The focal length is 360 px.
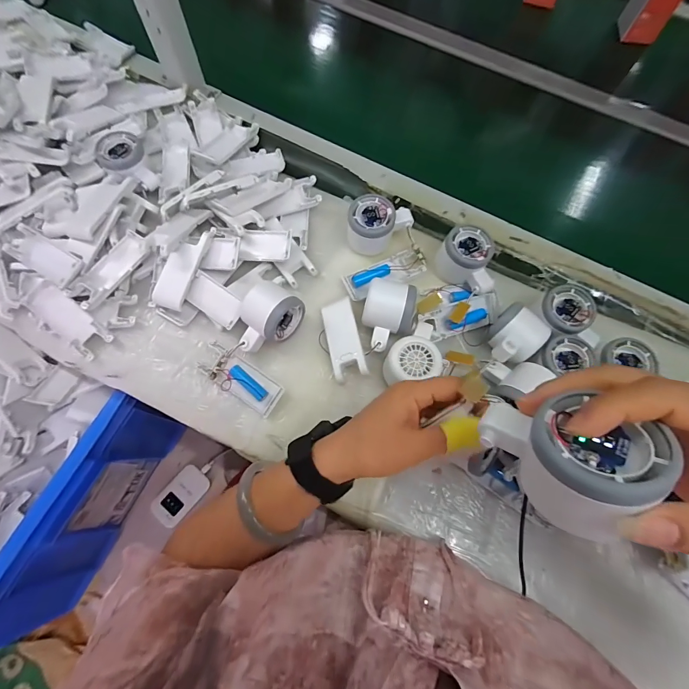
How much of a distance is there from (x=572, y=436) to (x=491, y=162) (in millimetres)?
1215

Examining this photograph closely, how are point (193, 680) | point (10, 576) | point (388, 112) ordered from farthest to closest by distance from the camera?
point (388, 112) > point (10, 576) > point (193, 680)

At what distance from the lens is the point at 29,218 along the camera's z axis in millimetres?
444

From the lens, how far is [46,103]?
0.510 metres

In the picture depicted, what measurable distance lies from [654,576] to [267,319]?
0.473m

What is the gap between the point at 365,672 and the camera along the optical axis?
0.206 m

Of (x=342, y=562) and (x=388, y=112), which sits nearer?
(x=342, y=562)

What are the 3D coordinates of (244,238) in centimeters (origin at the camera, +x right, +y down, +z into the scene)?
(-12.5, -13.3, 45.1)

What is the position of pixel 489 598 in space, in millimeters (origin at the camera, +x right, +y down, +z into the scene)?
(121, 211, 299)

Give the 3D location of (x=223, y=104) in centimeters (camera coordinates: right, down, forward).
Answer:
(-18.3, -36.3, 54.5)

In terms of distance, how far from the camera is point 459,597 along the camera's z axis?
11.43 inches

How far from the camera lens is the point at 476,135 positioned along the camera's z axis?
1142 mm

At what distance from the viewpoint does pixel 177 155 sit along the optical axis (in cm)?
50.4

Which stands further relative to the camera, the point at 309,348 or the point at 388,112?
the point at 388,112

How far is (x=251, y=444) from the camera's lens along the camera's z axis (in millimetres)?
398

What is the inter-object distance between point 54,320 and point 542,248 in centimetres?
62.4

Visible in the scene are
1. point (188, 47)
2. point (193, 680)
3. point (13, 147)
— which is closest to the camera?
point (193, 680)

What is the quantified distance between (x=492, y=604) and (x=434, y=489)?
0.117 metres

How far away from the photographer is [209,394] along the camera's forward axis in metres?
0.410

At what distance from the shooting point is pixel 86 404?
46.5 centimetres

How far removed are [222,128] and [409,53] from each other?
873mm

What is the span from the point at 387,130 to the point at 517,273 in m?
1.000
